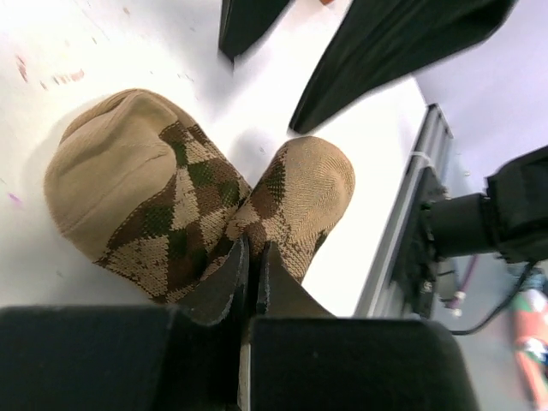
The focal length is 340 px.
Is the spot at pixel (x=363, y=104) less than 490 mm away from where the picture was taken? Yes.
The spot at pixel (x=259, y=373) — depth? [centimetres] 3.0 cm.
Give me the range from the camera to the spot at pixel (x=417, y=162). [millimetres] 429 mm.
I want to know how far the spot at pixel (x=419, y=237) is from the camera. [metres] 0.344 m.
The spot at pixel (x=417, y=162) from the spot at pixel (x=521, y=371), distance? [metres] 0.446 m.
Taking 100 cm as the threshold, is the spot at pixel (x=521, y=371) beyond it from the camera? No.
